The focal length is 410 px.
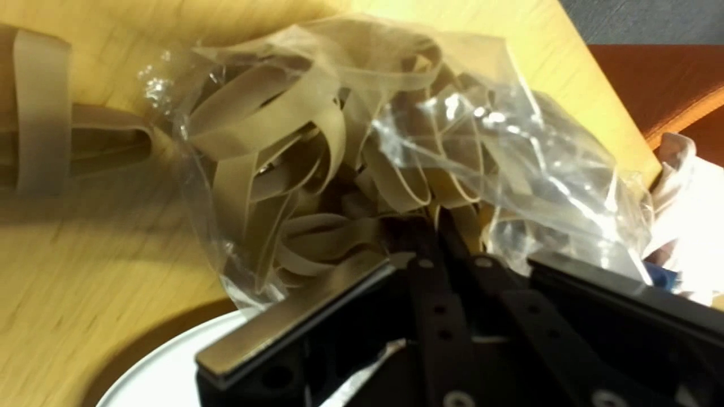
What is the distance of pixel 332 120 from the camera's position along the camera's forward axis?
0.139 meters

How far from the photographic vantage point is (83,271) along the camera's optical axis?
0.175 meters

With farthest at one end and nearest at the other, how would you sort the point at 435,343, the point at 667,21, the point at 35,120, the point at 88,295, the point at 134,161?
the point at 667,21, the point at 88,295, the point at 134,161, the point at 35,120, the point at 435,343

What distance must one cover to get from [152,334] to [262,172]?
12.9cm

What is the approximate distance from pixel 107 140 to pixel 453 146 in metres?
0.123

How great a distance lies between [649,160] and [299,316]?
376mm

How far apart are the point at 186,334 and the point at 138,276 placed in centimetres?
4.1

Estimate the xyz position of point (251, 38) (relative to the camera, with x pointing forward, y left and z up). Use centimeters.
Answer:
(15.0, 4.0, 6.0)

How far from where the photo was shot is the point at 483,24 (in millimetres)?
191

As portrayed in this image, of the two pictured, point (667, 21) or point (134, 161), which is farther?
point (667, 21)

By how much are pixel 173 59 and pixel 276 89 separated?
0.040 metres

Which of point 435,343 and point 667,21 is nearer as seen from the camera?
point 435,343

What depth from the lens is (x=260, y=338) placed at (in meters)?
0.092

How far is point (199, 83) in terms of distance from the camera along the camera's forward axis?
5.89 inches

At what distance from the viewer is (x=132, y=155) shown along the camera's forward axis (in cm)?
15.2

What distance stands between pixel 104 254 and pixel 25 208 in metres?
0.034

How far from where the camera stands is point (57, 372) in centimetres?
20.2

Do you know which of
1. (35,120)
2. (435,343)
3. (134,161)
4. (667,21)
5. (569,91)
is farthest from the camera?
(667,21)

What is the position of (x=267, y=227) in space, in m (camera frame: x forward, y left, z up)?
(0.149, 0.034, -0.008)

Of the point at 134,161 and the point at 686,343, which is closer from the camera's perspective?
the point at 686,343

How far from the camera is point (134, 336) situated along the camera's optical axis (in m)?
0.210

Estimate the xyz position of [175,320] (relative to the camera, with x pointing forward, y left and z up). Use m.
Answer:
(0.215, 0.097, -0.060)

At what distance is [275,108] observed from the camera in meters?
0.130
